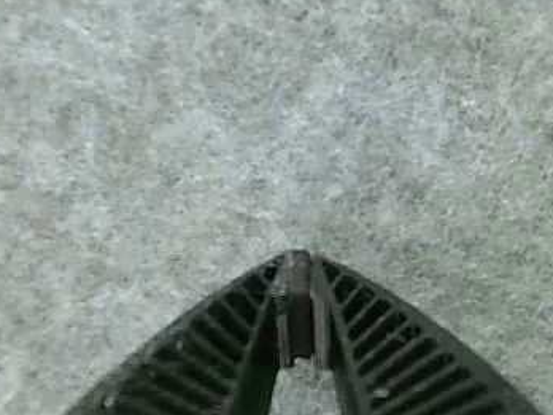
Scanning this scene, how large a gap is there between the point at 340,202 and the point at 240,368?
0.042 metres

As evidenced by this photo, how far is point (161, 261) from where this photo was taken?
0.447 feet

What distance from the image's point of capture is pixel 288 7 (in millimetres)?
129

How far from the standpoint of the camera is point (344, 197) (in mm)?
133

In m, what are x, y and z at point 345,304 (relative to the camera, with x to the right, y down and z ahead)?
(0.011, 0.015, 0.112)

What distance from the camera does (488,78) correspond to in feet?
0.424

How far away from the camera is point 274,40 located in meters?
0.130

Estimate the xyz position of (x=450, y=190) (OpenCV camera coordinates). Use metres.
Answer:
(0.032, -0.003, 0.132)

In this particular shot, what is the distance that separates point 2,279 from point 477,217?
0.288 ft

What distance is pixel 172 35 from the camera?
13.1 cm

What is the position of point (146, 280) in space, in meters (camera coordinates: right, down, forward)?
(-0.024, 0.013, 0.137)

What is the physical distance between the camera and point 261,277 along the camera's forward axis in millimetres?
121

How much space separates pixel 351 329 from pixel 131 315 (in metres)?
0.049

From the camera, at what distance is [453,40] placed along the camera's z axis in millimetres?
129

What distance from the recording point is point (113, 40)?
0.431 ft

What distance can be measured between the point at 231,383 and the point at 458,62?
0.229 ft

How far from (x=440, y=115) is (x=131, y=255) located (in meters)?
0.062
